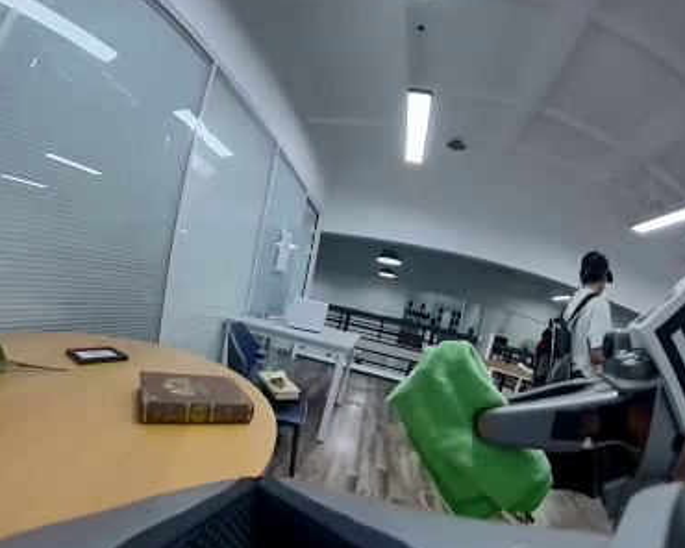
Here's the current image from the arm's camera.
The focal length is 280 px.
In this image, the depth of the surface at 471,234 is roughly 4.3m.
In this image, the depth of the surface at 174,113 is roughly 1.3m.
In this image, the depth of the surface at 252,428 is roughly 0.5m.
In this image, the depth of the surface at 334,348 is roughly 1.9m.
In this image, the depth of the surface at 337,430 is roughly 2.1m.
In this image, the depth of the surface at 304,258 is roughly 4.0m.
